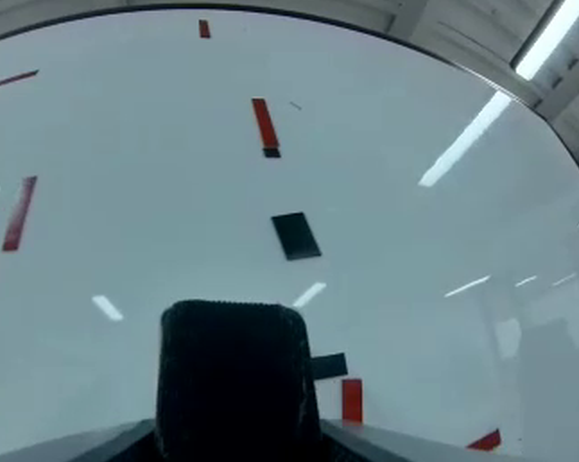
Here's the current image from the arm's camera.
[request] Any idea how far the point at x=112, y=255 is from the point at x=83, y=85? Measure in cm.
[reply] About 17.6 cm apart.
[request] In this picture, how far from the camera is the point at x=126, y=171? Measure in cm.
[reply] Around 14.2 cm.
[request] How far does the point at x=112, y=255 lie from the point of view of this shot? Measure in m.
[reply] Roughly 0.113 m from the viewpoint.
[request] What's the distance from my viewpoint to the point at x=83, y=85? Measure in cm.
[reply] I'd say 18.2 cm.
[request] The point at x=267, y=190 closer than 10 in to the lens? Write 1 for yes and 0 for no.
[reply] 1
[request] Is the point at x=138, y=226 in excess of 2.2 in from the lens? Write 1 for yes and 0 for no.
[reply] 1
